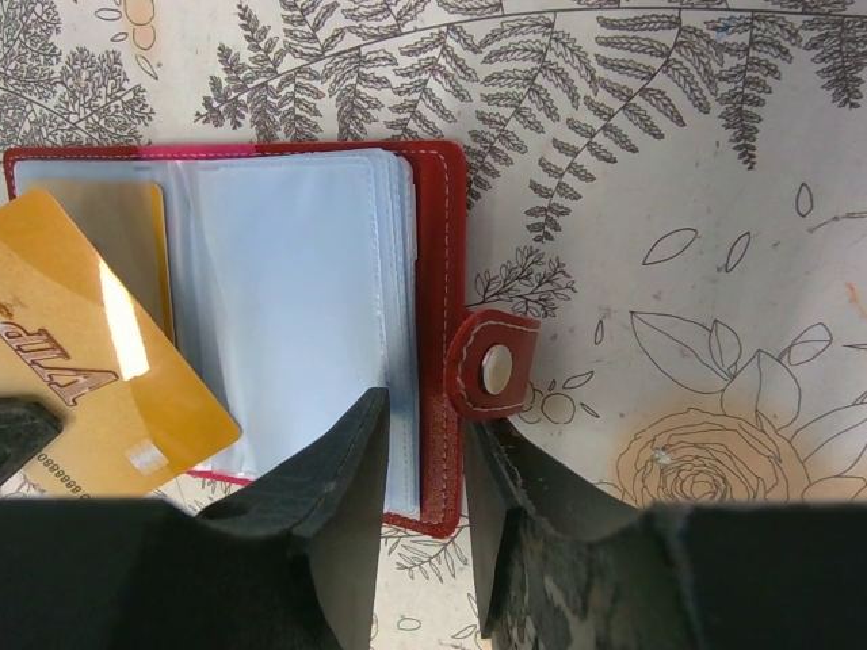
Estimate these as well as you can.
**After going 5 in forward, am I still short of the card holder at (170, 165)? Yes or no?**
No.

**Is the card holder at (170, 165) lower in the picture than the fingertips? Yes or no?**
No.

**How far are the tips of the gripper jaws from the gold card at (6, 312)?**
From the end effector fingertips to the gold card at (6, 312) it is 4.3 in.

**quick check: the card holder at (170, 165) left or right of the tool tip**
Aligning the TCP with the card holder at (170, 165) requires a shift to the left.

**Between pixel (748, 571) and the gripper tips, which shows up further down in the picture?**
Pixel (748, 571) is further down in the picture.

